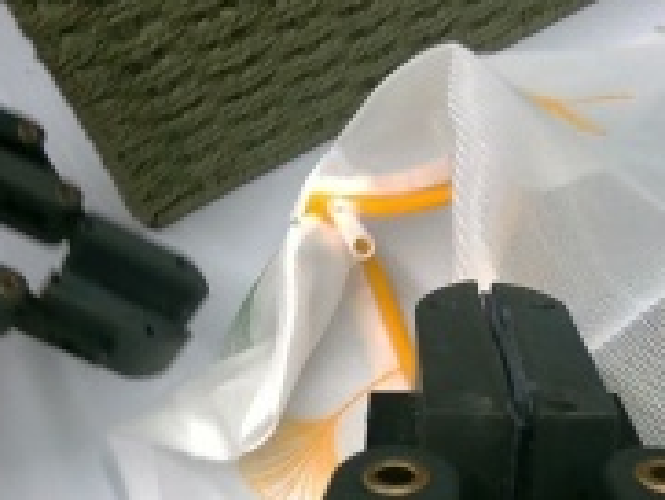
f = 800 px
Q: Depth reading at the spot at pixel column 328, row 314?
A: About 0.245 metres
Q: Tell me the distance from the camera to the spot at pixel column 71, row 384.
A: About 0.283 metres
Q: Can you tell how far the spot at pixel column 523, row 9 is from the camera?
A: About 0.344 metres
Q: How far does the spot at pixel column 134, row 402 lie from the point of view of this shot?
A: About 0.271 metres
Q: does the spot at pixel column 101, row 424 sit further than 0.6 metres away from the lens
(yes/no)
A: No
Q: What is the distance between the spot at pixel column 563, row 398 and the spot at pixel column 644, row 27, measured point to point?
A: About 0.311 metres
